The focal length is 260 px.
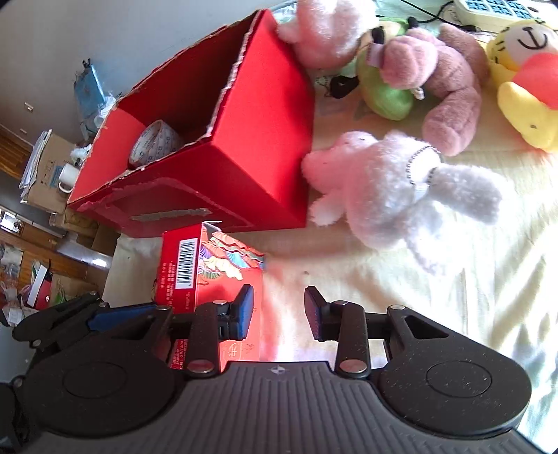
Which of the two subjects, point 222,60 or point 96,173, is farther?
point 96,173

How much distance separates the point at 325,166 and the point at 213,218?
4.45 inches

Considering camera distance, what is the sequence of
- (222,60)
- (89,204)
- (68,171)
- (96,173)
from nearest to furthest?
(89,204), (222,60), (96,173), (68,171)

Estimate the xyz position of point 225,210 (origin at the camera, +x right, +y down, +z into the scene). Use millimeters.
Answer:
(-45, -14, 217)

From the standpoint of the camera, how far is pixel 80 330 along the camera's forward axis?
123 millimetres

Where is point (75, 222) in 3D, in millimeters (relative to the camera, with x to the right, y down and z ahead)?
(-1035, -20, 1031)

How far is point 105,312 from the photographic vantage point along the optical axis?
142mm

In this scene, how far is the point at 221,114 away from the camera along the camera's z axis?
139 mm

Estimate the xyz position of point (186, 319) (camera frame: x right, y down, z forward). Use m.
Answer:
(-0.034, 0.034, 0.088)

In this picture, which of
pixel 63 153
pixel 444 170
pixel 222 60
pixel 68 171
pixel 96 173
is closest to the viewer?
pixel 444 170

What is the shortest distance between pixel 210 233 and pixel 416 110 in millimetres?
218

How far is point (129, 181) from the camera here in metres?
0.18

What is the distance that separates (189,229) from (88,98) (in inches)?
43.19

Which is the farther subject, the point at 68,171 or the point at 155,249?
the point at 68,171

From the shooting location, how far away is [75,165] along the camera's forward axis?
2.742ft

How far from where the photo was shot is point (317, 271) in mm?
213

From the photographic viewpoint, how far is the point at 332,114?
27.3 cm

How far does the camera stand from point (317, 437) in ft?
0.12

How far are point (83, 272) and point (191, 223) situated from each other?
2643 millimetres

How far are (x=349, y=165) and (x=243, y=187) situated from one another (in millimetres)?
75

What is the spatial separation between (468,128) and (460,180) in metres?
0.08

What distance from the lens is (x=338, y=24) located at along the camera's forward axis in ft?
0.58

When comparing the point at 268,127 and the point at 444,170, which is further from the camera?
the point at 268,127
